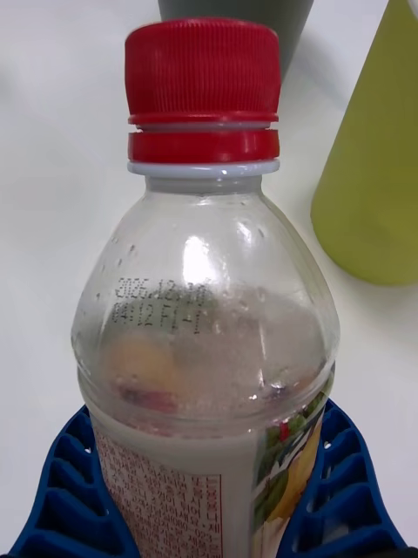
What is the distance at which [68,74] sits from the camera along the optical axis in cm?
44.0

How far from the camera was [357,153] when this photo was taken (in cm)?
25.2

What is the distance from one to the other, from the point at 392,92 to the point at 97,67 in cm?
39.3

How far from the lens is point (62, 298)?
32.9 centimetres

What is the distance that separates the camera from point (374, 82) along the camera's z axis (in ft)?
0.704

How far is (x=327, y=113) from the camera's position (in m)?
0.433

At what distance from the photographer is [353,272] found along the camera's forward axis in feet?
1.145

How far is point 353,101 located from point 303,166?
0.497 ft

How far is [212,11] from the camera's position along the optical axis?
31.7 centimetres

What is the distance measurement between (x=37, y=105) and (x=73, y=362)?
1.058 ft

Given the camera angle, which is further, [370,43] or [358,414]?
[370,43]

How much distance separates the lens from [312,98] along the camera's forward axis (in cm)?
44.1

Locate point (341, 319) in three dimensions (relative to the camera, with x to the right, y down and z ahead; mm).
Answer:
(136, 38, 340)

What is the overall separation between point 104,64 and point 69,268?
296 mm

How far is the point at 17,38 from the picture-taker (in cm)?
45.6

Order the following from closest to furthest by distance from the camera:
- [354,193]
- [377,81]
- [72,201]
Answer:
[377,81]
[354,193]
[72,201]

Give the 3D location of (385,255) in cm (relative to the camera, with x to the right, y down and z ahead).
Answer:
(15.6, -2.2, 29.5)

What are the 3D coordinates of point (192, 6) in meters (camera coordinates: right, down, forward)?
(-0.013, -0.260, 0.319)

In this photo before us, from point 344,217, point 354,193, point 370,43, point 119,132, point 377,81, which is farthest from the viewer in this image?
point 370,43

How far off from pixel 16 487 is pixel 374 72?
0.395 meters

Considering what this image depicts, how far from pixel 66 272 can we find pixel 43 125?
199 mm

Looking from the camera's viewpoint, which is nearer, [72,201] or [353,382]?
[353,382]

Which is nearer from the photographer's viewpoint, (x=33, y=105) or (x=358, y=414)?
(x=358, y=414)
